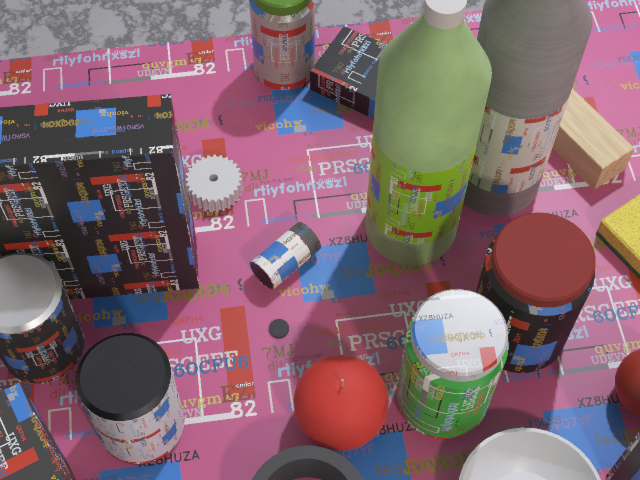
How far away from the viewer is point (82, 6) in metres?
2.108

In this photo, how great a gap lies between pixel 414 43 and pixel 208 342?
341 mm

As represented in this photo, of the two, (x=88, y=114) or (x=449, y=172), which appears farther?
(x=449, y=172)

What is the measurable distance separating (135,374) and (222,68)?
1.356 ft

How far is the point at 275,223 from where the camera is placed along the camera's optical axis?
3.379 ft

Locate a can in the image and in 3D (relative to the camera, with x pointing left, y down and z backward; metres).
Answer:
(131, 397), at (0.145, 0.121, -0.820)

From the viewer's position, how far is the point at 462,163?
88.2 cm

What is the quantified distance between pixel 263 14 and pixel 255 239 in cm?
21.5

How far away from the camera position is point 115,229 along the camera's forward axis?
2.918ft

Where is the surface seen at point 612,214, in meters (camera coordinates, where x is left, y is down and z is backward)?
(-0.275, -0.024, -1.007)

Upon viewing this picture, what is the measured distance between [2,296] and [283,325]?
25.0cm

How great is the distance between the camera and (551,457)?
89.6 centimetres

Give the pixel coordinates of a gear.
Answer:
(214, 183)

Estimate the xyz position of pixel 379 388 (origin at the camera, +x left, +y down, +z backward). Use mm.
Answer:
(-49, 122, -878)

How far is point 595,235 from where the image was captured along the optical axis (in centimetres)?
102.6

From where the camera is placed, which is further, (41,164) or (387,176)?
(387,176)

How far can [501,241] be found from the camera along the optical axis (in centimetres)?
86.0

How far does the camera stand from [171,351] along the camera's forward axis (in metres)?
0.961

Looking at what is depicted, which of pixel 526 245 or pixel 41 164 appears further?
pixel 526 245
